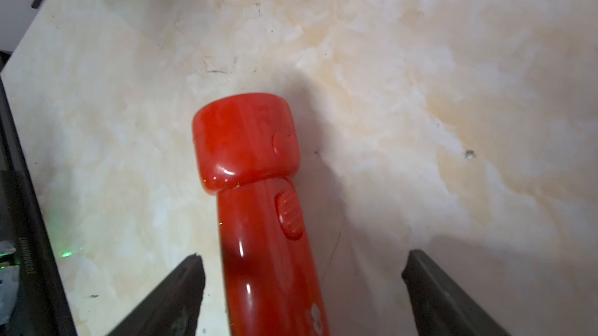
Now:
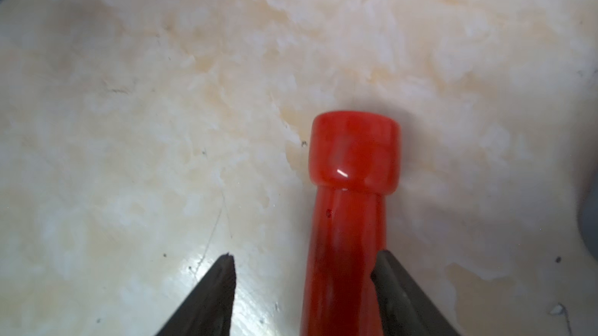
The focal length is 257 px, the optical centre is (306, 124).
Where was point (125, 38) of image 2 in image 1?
[224, 10]
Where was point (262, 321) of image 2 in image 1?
out of view
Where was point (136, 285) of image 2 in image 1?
hidden
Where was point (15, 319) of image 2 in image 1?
[134, 303]
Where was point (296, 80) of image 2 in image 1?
[452, 54]
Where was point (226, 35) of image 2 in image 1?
out of view
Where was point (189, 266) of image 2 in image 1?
hidden
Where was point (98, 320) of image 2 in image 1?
[204, 331]
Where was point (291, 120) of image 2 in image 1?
[446, 116]
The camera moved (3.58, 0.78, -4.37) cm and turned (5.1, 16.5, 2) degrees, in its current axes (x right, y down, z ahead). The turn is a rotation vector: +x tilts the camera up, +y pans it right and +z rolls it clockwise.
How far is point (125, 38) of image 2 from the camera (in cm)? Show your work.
Match in image 1: (224, 10)
Lens distortion: small, but non-square pixels can throw off triangulation
Depth by eye ≈ 20.5 cm
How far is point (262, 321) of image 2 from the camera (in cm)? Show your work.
Match in image 1: out of view, so can't triangulate
Depth by eye ≈ 13.7 cm
